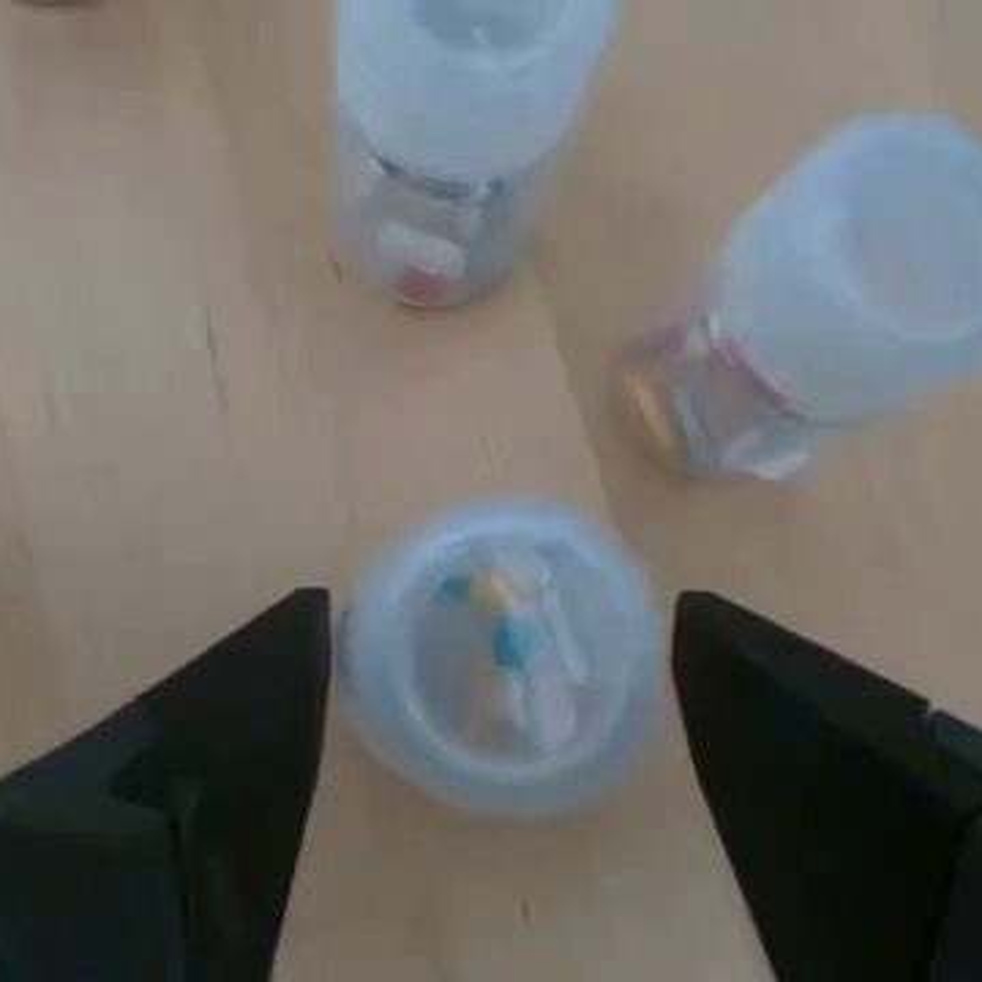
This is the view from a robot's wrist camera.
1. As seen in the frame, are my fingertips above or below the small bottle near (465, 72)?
Below.
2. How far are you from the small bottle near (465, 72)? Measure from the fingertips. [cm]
6.6 cm.
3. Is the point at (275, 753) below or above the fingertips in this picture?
Below.
